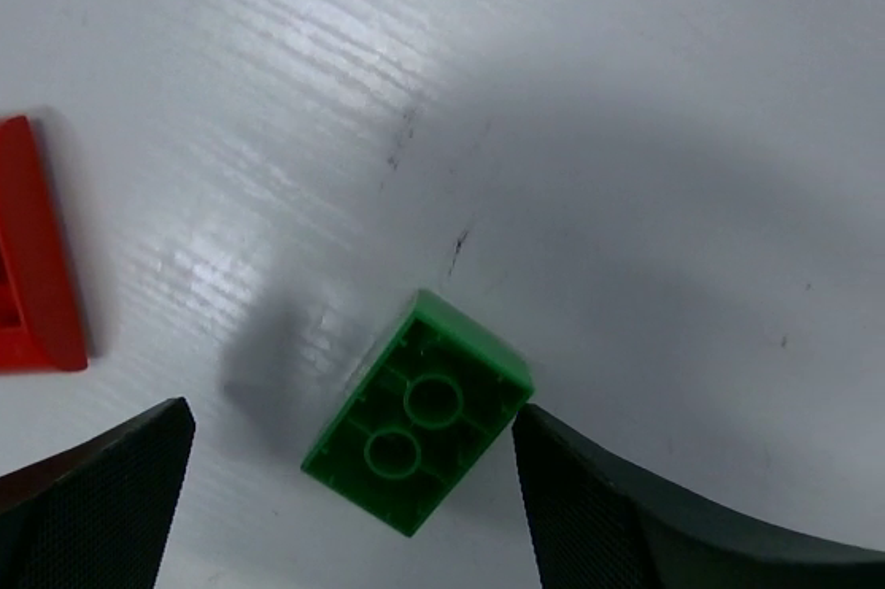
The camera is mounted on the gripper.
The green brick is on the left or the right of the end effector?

From what I can see, right.

